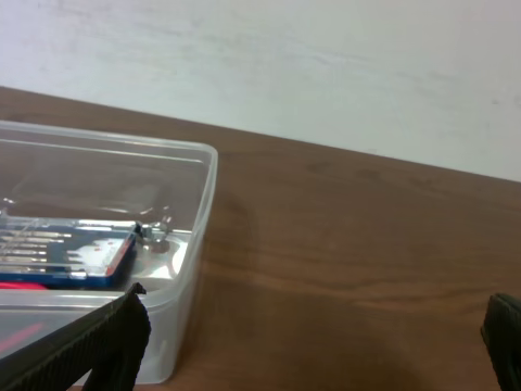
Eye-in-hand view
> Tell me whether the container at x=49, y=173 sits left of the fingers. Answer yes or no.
Yes
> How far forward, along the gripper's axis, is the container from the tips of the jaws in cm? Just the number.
23.1
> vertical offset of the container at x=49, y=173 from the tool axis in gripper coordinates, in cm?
down 4.7
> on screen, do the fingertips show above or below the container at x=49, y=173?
Below
